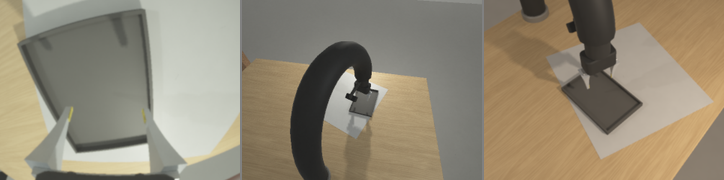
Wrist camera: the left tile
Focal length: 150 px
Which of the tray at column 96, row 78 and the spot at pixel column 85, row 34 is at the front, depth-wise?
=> the spot at pixel column 85, row 34
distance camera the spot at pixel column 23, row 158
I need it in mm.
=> 245 mm
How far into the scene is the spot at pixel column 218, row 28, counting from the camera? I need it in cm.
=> 13.5 cm
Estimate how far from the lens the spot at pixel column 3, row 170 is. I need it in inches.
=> 11.3 in
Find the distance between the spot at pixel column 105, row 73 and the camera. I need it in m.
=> 0.153 m
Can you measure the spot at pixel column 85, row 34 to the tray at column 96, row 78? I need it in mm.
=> 46 mm
